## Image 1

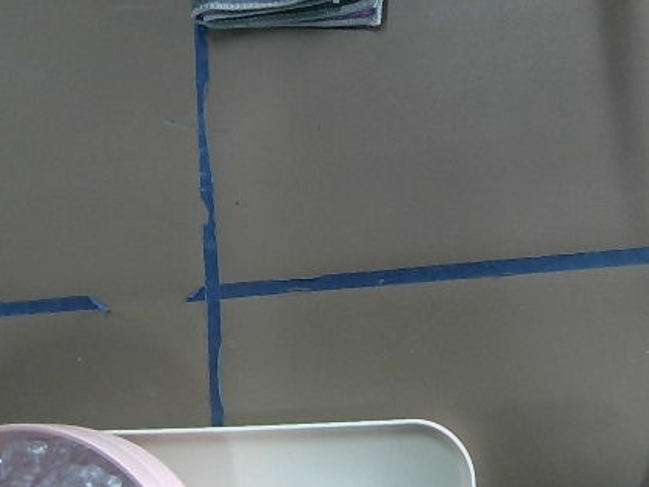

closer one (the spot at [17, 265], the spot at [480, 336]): the spot at [480, 336]
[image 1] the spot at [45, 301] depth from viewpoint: 20 inches
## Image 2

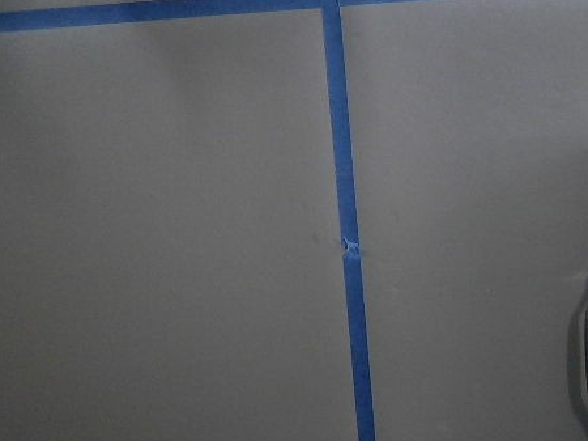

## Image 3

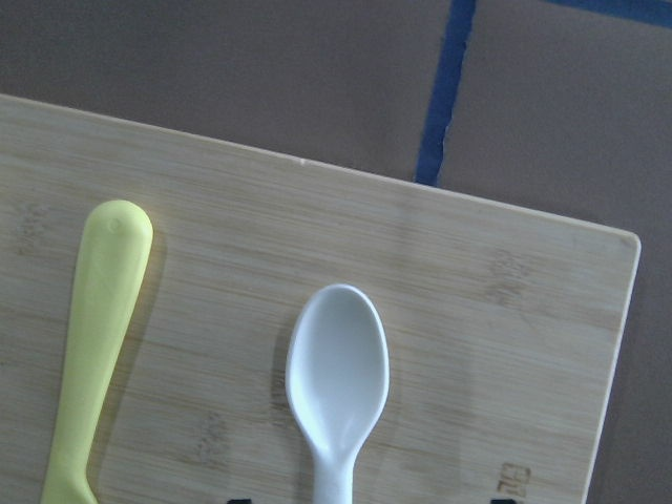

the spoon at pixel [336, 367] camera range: 6 inches
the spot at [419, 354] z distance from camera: 7 inches
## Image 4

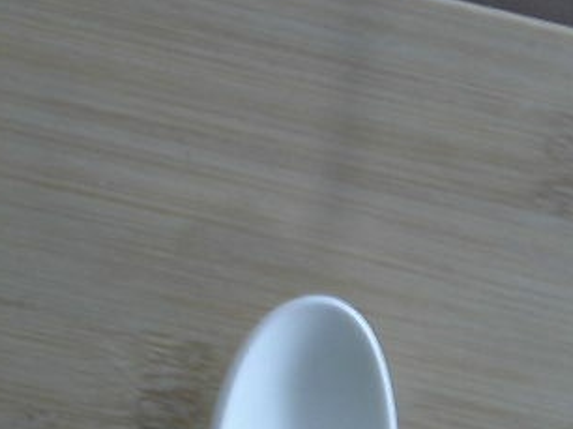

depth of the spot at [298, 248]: 7 inches
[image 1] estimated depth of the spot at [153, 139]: 20 inches
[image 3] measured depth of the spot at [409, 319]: 7 inches
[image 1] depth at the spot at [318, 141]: 18 inches
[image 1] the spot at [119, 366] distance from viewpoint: 20 inches
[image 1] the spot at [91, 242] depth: 20 inches
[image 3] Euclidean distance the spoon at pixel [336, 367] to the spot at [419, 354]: 1 inch
